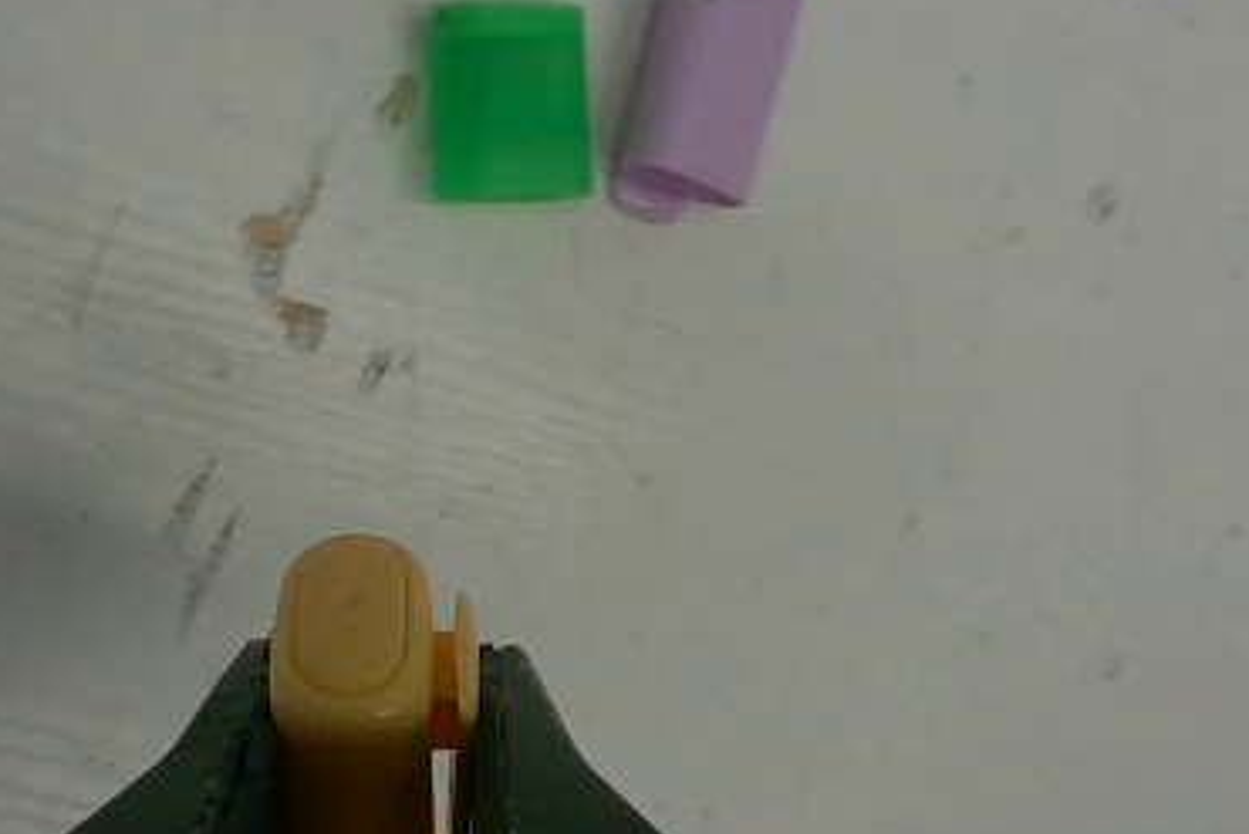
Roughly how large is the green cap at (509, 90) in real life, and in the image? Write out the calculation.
Real span ≈ 3.1 cm
Edges: (509, 1), (509, 200)
Span in pixels = 200 - 1 = 199 px
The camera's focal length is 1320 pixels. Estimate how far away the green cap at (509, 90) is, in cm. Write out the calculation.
Depth = focal length · real span / span in pixels = 1320 · 3.1 / 199 = 20.6 cm
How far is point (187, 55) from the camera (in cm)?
19.4
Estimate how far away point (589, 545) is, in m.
0.233
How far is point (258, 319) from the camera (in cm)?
20.3
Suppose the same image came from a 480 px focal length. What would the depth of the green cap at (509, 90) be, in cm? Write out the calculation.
Depth = focal length · real span / span in pixels = 480 · 3.1 / 199 = 7.5 cm
